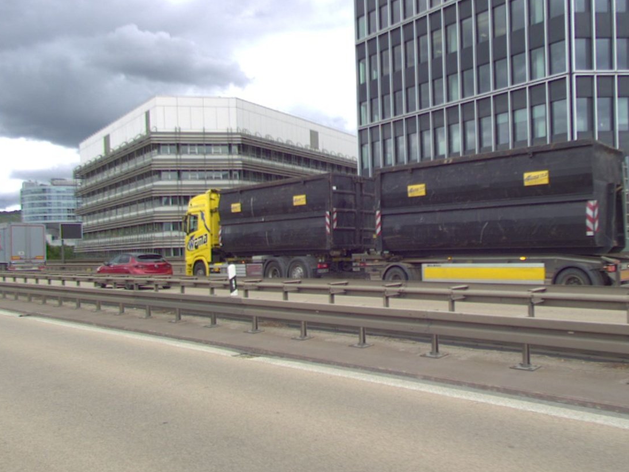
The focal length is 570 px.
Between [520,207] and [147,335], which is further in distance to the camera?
[520,207]

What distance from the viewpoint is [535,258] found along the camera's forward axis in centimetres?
1432

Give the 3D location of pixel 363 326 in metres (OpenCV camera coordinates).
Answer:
(0.71, 1.24, 8.05)

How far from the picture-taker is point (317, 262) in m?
19.8

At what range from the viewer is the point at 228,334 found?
10.6 metres

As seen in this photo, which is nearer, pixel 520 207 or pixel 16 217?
pixel 520 207

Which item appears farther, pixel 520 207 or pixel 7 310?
pixel 7 310

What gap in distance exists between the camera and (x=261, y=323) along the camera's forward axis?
1149 centimetres

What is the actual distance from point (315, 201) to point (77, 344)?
1001 cm

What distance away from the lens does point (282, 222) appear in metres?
20.7

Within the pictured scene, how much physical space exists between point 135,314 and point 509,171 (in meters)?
9.99

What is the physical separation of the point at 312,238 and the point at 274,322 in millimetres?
8397

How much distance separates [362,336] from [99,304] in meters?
8.68

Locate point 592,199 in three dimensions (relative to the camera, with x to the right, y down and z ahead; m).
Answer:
(6.43, -0.83, 12.84)

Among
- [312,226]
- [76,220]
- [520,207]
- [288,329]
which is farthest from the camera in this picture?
[76,220]

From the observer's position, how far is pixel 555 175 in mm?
13252

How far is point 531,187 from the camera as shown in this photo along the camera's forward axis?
13822 millimetres

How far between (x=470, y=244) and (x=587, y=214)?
3.21 meters

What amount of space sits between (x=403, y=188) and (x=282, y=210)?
444 centimetres

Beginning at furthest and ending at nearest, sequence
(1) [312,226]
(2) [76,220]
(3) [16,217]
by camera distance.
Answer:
(2) [76,220]
(3) [16,217]
(1) [312,226]

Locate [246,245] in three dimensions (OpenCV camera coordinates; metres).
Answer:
(-2.57, 0.34, 22.19)

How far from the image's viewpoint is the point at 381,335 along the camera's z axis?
30.2 feet

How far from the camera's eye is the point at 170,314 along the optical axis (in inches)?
545
